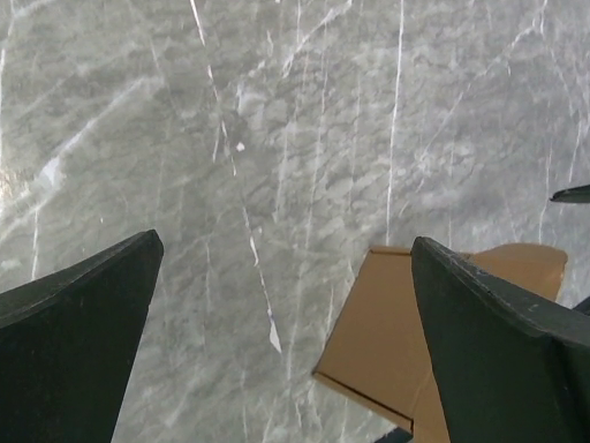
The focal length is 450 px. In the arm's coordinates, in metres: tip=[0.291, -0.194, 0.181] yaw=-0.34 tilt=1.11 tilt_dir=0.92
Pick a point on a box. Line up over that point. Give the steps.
Box: at (376, 360)
Going straight down, the gripper lands at: (161, 246)
Error right in the picture ≈ 0.135 m
Error up in the picture ≈ -0.075 m
Picture right, in the arm's axes = (cos(yaw), sin(yaw)) = (cos(-0.34), sin(-0.34)) = (0.943, -0.333)
Picture up, in the arm's axes = (-sin(yaw), cos(yaw)) = (0.333, 0.943)
Move = error right × picture right + error up × picture up = 0.135 × (0.943, -0.333) + (-0.075) × (0.333, 0.943) = (0.102, -0.116) m
Goal = tip + move = (0.291, -0.194) + (0.102, -0.116) = (0.393, -0.310) m
Distance to move = √(0.102² + (-0.116)²) = 0.154 m
Lined up to begin with (within 0.02 m)? 0.154 ≥ 0.02, so no
